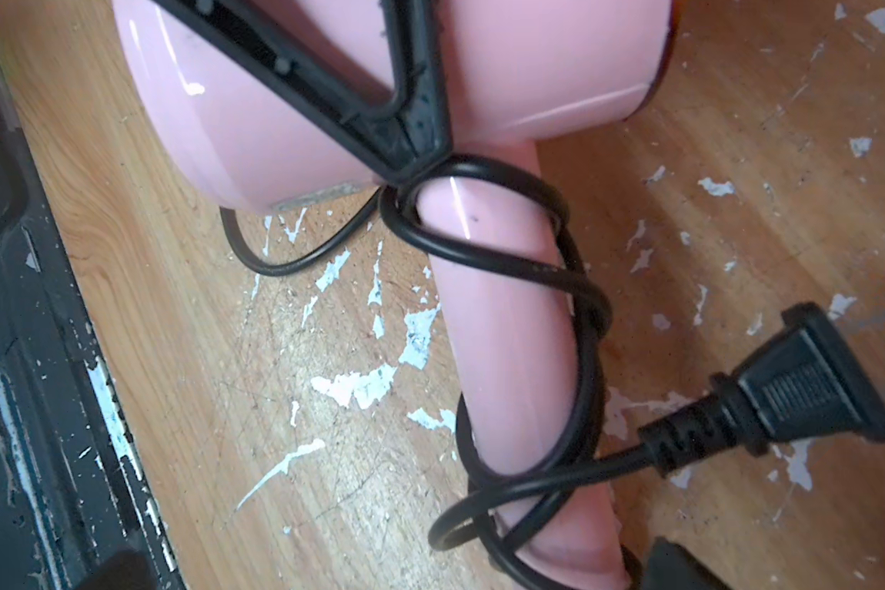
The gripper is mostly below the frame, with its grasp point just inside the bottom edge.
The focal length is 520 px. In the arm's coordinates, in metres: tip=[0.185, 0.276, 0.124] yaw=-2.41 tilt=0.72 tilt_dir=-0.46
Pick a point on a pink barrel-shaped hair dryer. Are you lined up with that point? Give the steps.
Pink barrel-shaped hair dryer: at (524, 373)
Going straight down, the gripper lands at: (491, 480)
Error right in the picture ~ 0.020 m
Error up in the picture ~ 0.036 m
Picture right, in the arm's axes = (cos(yaw), sin(yaw)) = (cos(-2.41), sin(-2.41)) = (-0.744, -0.668)
Picture up, in the arm's axes = (-sin(yaw), cos(yaw)) = (0.668, -0.744)
Move = error right * picture right + error up * picture up = 0.020 * (-0.744, -0.668) + 0.036 * (0.668, -0.744) = (0.009, -0.040) m
Goal = tip + move = (0.185, 0.276) + (0.009, -0.040) = (0.194, 0.236) m
Distance to move = sqrt(0.009**2 + (-0.040)**2) = 0.041 m
Lined up (within 0.02 m)? 0.041 >= 0.02, so no
